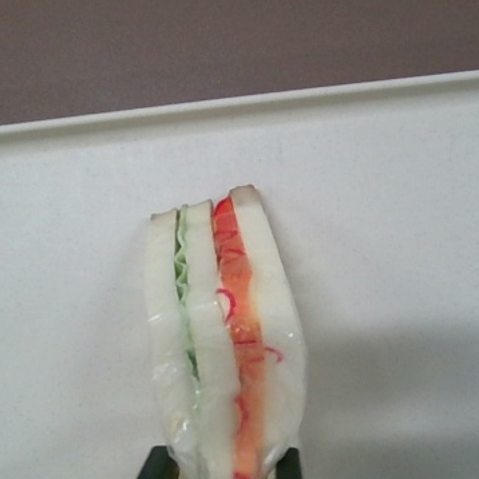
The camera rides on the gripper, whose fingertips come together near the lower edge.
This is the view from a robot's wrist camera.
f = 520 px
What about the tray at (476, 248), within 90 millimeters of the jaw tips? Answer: no
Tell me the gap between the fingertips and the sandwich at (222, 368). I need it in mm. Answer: 35 millimeters
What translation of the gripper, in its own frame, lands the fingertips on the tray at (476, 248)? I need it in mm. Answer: right 103 millimeters, up 67 millimeters and forward 71 millimeters
